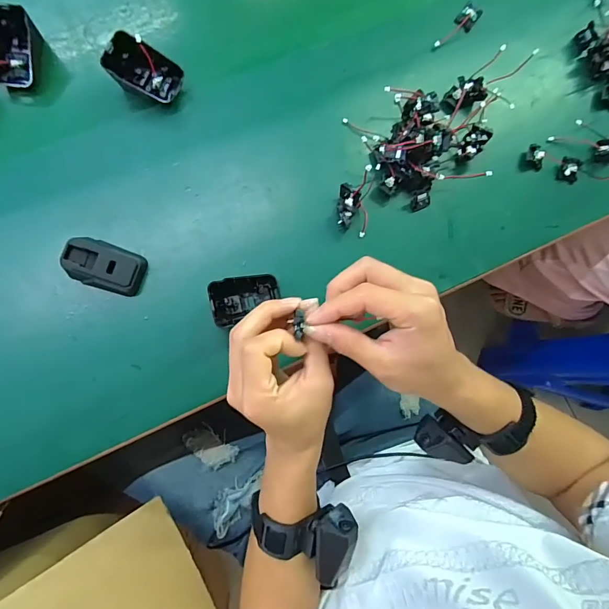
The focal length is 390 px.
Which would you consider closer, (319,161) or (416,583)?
(416,583)

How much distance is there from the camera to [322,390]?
0.297 meters

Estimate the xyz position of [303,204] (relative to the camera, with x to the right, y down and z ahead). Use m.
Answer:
(-0.001, -0.103, 0.402)

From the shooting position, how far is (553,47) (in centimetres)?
44.6

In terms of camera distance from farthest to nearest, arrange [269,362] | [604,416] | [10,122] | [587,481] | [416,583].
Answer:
1. [604,416]
2. [10,122]
3. [587,481]
4. [416,583]
5. [269,362]

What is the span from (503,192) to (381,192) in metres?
0.137

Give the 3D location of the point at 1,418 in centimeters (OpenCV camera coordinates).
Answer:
(-28.1, 10.6, 36.2)

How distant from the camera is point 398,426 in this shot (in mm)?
489

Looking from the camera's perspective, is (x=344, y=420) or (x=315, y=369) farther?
(x=344, y=420)

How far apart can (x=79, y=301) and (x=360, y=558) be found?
36.8cm

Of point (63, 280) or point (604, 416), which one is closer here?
point (63, 280)

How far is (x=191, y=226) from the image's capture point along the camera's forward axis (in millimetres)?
392

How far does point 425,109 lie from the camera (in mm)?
403

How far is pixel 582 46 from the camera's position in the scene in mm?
448

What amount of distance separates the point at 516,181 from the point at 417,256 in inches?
5.59

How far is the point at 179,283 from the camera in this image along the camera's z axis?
386 mm

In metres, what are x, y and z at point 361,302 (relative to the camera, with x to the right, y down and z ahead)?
(0.039, -0.002, 0.265)

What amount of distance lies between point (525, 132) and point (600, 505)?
1.217ft

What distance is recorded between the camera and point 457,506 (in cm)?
37.2

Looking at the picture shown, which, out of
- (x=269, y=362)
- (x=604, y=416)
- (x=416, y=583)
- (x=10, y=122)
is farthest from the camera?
(x=604, y=416)

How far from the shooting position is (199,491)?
47.1 centimetres

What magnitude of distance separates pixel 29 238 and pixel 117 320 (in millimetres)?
116

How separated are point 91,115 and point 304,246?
0.254 metres
